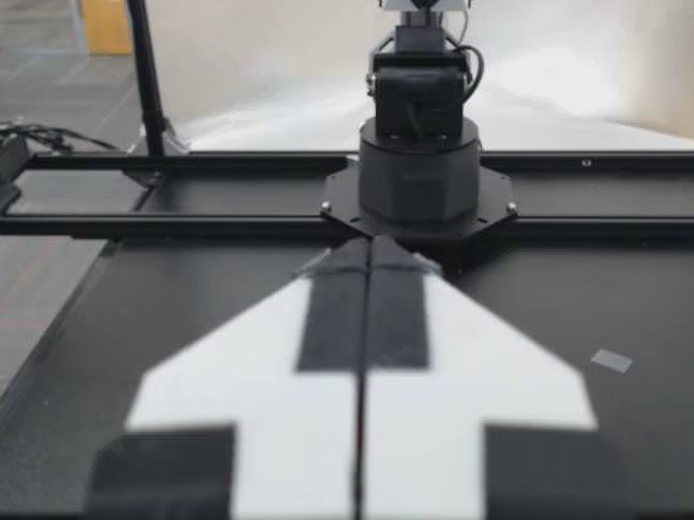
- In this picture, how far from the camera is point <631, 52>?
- 102.6 cm
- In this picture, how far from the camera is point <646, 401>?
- 57.2 cm
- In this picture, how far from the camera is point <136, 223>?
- 84.7 cm
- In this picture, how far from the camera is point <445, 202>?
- 76.1 cm
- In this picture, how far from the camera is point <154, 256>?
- 80.7 cm
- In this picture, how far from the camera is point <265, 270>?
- 77.3 cm
